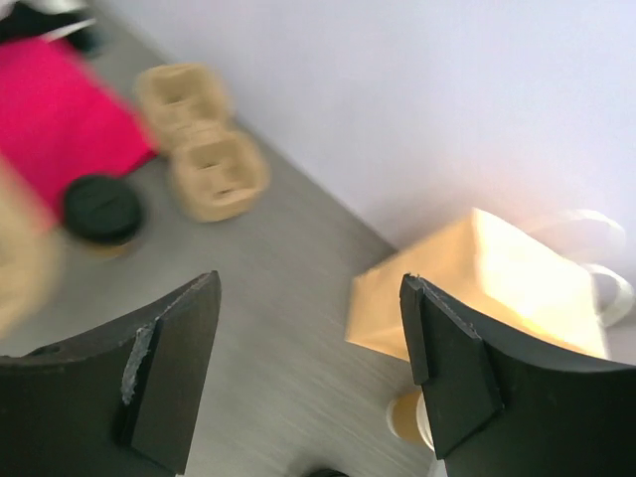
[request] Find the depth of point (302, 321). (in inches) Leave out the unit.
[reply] 23.3
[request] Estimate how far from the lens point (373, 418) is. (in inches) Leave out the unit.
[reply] 23.2
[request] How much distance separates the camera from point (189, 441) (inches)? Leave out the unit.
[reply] 4.6
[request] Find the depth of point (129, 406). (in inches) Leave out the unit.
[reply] 3.1
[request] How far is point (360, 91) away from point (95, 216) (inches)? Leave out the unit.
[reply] 14.4
